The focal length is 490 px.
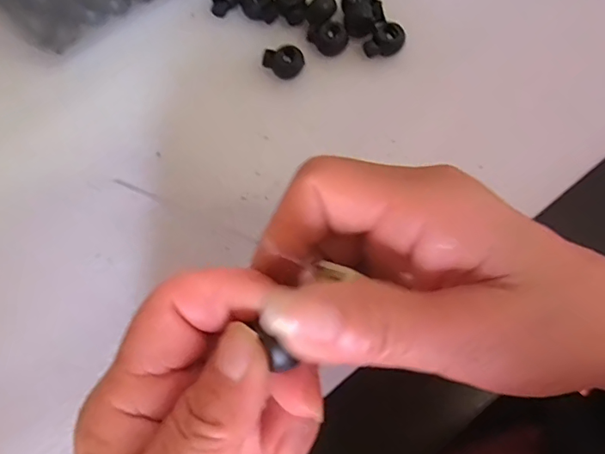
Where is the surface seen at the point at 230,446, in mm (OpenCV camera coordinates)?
(-20, 62, 139)

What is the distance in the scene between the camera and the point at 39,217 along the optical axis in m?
0.271

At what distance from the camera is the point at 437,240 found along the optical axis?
0.151m

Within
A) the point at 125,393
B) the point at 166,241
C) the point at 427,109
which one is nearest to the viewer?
the point at 125,393

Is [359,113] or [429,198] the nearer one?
[429,198]

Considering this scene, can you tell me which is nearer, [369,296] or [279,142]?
[369,296]

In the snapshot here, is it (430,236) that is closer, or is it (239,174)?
(430,236)

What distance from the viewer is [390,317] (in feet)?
0.466

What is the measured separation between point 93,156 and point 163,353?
0.565 ft

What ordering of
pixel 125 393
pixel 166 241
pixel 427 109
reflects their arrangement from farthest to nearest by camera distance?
pixel 427 109, pixel 166 241, pixel 125 393

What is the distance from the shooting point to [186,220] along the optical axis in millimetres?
261

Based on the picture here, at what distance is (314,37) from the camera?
29.2 centimetres

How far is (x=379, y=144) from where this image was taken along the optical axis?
11.05 inches

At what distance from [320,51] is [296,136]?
58 millimetres

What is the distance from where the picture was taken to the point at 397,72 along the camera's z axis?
29.3 centimetres

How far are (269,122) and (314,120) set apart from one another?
0.086 feet

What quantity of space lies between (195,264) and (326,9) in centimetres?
16.7

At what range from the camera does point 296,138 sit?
279 mm

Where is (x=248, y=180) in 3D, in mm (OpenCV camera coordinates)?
(-30, -26, 270)

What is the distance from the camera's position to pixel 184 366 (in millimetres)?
153

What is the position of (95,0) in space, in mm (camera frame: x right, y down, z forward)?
(-118, -129, 275)

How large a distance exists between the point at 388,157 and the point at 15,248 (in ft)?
0.702
